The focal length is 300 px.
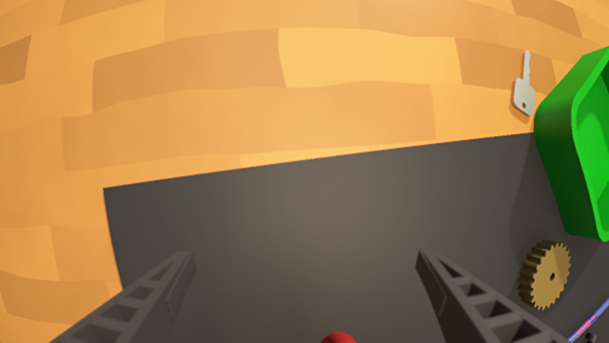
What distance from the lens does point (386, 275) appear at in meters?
0.14

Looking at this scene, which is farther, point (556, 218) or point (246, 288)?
point (556, 218)

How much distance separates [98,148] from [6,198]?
0.09 m

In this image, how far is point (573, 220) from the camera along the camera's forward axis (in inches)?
5.88

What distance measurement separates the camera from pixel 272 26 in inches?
5.54

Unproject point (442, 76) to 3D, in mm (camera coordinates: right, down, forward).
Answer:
(78, -54, 151)

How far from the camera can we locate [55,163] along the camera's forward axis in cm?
12.6

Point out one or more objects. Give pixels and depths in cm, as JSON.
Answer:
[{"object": "gear", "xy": [543, 273], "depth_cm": 14.4}, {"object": "pen", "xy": [589, 321], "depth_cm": 16.4}, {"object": "key", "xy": [523, 90], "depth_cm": 15.6}, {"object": "tray", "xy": [567, 149], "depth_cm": 13.2}]

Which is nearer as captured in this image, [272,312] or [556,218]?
[272,312]

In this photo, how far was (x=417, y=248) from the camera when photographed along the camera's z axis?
0.482 ft

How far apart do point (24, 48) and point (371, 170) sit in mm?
230

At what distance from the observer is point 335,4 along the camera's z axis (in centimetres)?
14.5

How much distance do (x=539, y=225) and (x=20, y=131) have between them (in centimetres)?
33.9

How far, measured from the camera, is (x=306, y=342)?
140mm

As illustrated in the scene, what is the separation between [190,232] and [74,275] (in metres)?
0.08

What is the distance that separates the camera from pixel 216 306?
135mm

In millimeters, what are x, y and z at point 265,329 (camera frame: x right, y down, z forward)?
(-20, 80, 137)

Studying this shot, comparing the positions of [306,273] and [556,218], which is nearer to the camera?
[306,273]
